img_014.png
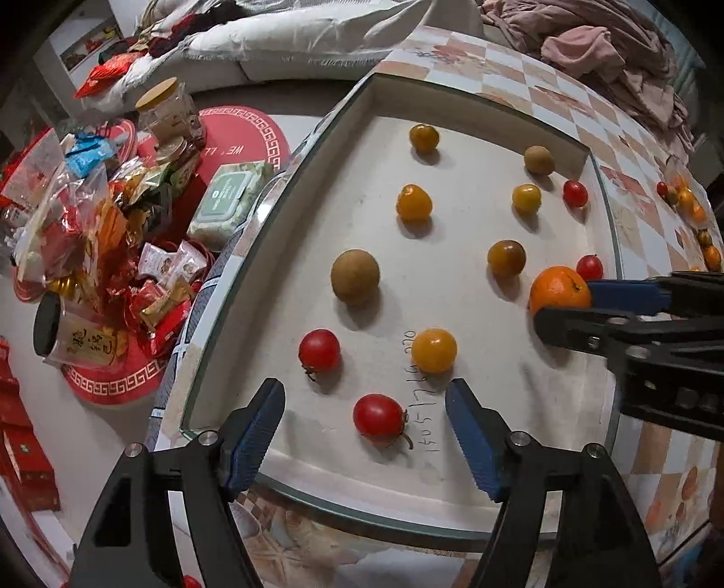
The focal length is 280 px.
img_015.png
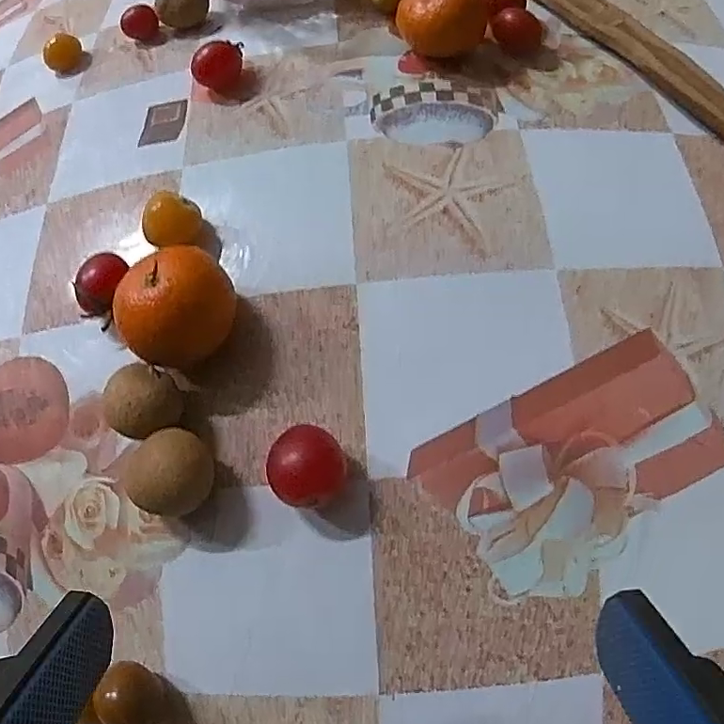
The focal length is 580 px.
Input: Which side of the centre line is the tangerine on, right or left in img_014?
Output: right
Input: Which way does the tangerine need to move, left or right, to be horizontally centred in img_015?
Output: right
